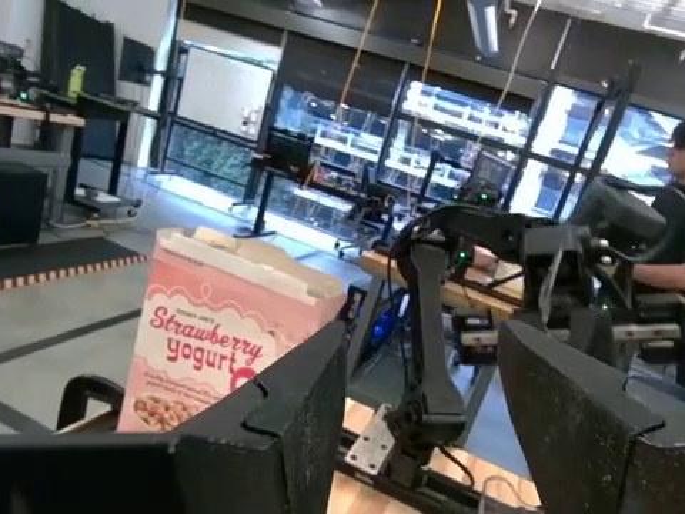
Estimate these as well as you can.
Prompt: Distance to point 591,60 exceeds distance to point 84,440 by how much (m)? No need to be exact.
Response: Around 4.2 metres

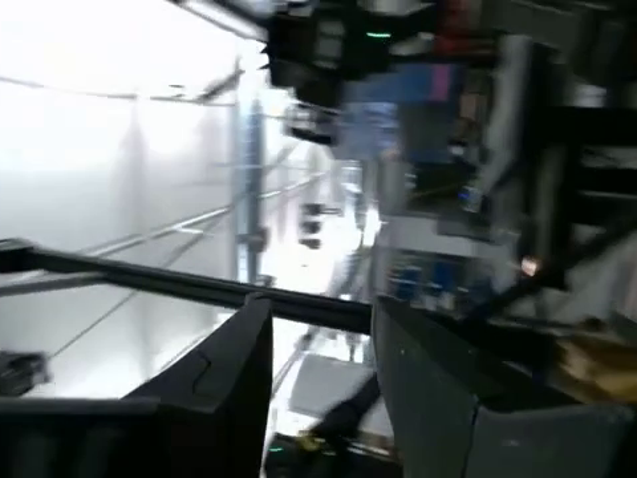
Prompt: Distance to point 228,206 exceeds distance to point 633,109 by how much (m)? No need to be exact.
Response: Around 3.0 metres

